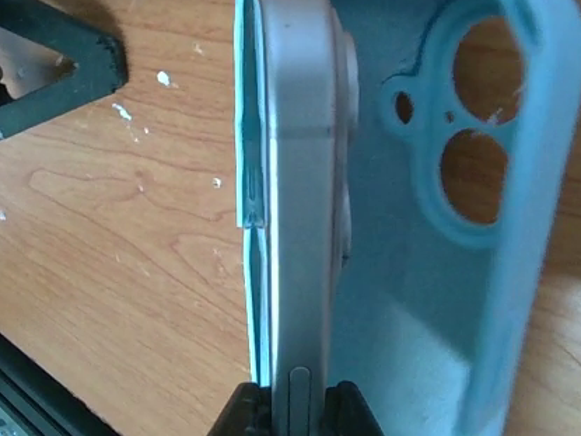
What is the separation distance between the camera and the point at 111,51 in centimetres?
16.0

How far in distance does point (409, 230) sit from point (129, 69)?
0.326 feet

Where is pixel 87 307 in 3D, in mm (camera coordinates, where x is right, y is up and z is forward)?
(-91, -40, 245)

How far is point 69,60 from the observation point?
0.184m

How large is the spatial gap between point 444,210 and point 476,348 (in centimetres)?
3.0

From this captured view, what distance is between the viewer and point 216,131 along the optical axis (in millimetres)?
151

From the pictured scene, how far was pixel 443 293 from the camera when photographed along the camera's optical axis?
0.120 m

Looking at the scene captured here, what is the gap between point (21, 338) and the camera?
0.319 metres

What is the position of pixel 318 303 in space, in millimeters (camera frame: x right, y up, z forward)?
(4, -11, 72)

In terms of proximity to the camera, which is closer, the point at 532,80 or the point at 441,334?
the point at 532,80

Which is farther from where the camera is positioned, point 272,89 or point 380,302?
point 380,302

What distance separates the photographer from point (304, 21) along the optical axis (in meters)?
0.063

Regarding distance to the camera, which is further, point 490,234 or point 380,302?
point 380,302

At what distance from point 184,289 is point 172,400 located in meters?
0.062

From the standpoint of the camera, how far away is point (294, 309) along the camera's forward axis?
7.2cm

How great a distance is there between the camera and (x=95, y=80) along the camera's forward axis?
166mm

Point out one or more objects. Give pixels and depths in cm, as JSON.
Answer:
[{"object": "case", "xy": [410, 316], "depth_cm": 12.7}]
